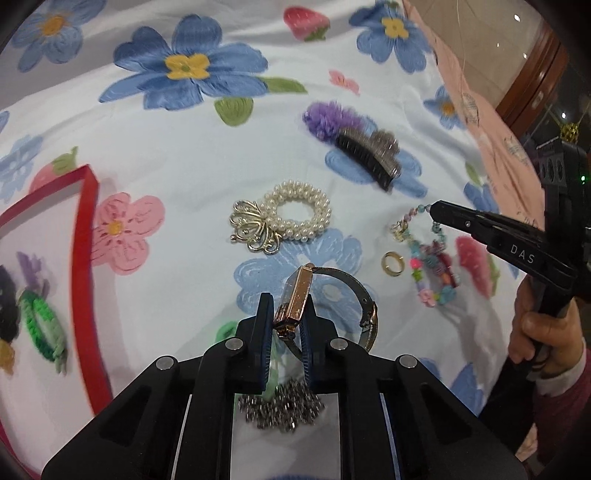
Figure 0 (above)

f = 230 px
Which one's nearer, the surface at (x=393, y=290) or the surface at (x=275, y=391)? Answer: surface at (x=275, y=391)
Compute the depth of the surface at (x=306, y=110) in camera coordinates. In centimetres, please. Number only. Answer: 28.8
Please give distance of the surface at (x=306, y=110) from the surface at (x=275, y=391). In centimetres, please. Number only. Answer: 33.0
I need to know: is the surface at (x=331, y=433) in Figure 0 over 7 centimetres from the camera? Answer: Yes
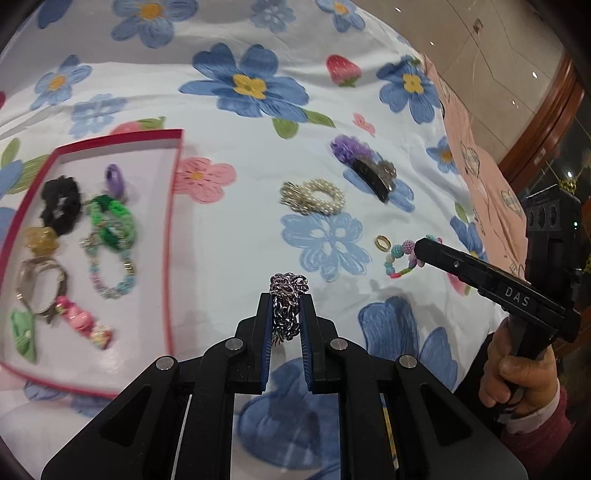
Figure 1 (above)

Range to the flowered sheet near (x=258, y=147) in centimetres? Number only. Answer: 30.6
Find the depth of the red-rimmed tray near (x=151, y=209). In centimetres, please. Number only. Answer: 20.1
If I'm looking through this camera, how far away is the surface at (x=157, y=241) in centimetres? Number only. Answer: 18.4
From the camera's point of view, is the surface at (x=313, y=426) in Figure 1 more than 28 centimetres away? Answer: No
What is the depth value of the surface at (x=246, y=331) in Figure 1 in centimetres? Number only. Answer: 8.9
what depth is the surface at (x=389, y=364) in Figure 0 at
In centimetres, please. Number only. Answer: 7.0
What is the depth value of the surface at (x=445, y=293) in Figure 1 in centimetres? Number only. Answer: 25.9
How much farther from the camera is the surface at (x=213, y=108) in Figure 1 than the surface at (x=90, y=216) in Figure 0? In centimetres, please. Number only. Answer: 18.2
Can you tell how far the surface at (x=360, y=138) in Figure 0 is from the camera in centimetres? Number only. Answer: 24.2
